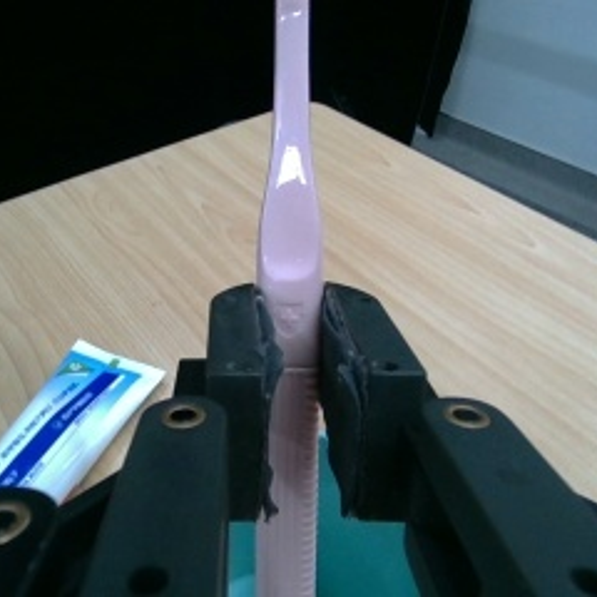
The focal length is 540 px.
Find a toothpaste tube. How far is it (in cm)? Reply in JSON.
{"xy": [48, 451], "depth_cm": 24.6}
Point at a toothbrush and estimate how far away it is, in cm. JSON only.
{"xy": [289, 230], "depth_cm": 9.5}
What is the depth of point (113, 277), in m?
0.372
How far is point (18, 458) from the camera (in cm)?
24.1
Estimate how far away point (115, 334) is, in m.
0.334
